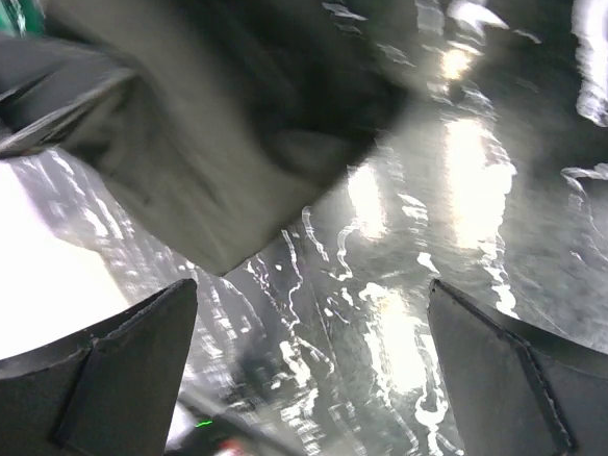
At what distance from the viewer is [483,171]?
0.165m

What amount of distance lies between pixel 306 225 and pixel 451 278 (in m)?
0.093

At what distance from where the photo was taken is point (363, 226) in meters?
0.224

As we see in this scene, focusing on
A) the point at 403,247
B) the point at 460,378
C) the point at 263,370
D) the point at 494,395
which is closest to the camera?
the point at 494,395

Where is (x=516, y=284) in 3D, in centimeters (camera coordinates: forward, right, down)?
(18.2, 9.7, 2.6)

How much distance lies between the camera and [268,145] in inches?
6.13

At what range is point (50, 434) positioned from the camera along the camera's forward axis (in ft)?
0.222

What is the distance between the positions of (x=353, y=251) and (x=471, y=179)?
0.089 metres

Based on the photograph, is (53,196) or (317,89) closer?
(317,89)

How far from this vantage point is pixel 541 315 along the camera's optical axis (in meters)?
0.181

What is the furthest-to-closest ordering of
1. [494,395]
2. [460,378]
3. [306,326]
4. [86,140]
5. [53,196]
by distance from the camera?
[53,196], [306,326], [86,140], [460,378], [494,395]

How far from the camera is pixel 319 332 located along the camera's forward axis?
314 mm

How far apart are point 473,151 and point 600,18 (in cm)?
5.8

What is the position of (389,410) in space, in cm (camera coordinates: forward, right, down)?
(30.8, 6.6, 14.1)

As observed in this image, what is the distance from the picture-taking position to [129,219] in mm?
438

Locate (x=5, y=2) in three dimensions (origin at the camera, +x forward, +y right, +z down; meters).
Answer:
(0.359, -0.257, -0.194)

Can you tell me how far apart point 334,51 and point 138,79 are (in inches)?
5.26

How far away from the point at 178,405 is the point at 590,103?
30.35 inches

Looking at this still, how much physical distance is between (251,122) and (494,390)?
117 mm

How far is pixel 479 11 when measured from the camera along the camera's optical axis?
137 millimetres

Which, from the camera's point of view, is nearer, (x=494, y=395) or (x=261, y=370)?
(x=494, y=395)

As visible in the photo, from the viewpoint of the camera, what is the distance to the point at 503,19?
0.439 feet
